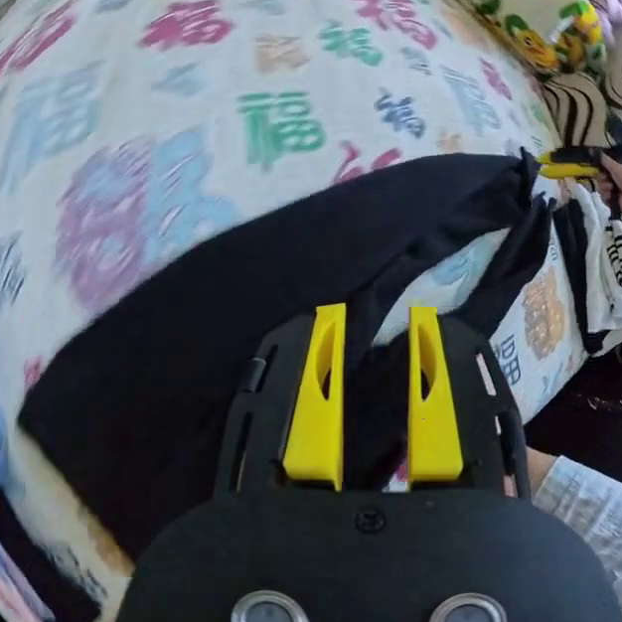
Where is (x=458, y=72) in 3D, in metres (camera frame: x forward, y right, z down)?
(0.367, 0.258, -0.474)

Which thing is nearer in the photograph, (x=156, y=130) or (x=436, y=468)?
(x=436, y=468)

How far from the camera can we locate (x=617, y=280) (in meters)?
0.347

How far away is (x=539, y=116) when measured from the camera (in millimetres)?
474

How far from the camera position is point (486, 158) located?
1.094ft

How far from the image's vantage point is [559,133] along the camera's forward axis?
1.687 ft

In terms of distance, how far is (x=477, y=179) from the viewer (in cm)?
31.4

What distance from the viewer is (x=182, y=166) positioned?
0.244 metres

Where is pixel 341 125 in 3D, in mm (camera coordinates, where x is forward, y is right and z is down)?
(291, 26, -222)

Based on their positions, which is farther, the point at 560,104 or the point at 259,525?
the point at 560,104

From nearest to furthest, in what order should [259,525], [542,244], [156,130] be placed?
[259,525]
[156,130]
[542,244]

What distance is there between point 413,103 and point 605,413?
0.806m

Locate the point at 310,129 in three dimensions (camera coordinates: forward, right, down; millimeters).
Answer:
(280, -10, -204)

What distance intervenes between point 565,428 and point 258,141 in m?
0.847

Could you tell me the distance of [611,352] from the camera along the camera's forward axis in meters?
0.511

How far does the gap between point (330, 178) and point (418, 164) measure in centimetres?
11.6

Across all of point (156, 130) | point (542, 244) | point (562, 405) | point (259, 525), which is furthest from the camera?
point (562, 405)

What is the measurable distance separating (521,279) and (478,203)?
0.135 m

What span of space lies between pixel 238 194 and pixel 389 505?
0.276 metres

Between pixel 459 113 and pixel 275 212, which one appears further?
pixel 459 113

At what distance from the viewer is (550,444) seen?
1.505 feet

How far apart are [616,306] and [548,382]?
0.894ft

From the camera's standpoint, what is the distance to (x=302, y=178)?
278mm
